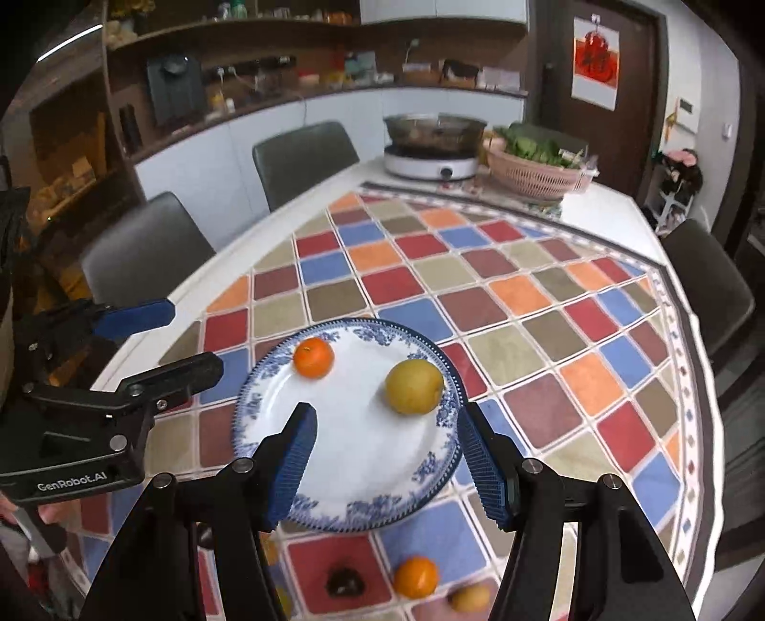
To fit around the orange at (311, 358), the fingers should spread 4 cm.
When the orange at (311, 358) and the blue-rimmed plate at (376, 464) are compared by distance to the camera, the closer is the blue-rimmed plate.
